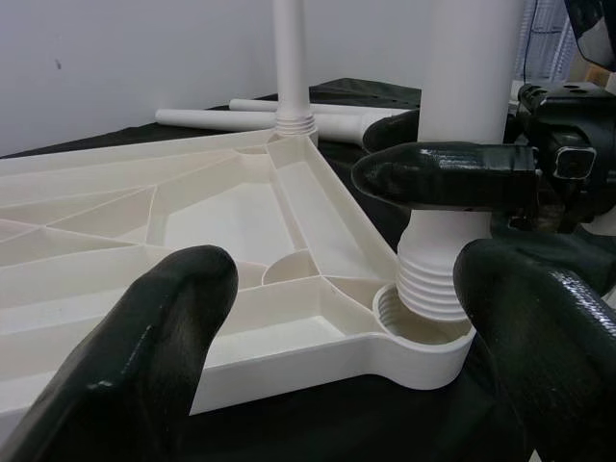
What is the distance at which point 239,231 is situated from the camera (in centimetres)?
32.3

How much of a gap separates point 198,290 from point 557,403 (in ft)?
0.23

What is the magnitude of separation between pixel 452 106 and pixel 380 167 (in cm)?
3.3

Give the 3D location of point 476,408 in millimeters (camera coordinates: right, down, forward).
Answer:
(81, 87, 196)

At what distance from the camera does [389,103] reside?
2.104 ft

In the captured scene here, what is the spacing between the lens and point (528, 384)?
0.07 metres

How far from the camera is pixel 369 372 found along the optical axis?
20.5 cm

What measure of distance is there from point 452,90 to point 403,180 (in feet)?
0.12

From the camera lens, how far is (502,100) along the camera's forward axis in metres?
0.14

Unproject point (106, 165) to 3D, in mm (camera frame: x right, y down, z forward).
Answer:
(-190, -62, 358)

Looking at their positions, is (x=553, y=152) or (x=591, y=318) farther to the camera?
(x=553, y=152)

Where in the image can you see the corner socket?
(423, 339)

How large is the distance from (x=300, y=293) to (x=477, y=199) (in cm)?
11.9

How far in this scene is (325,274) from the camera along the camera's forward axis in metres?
0.25

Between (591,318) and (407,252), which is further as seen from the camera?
(407,252)

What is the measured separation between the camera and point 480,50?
131 mm

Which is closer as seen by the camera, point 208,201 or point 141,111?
point 208,201

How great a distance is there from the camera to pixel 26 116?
44.2 centimetres
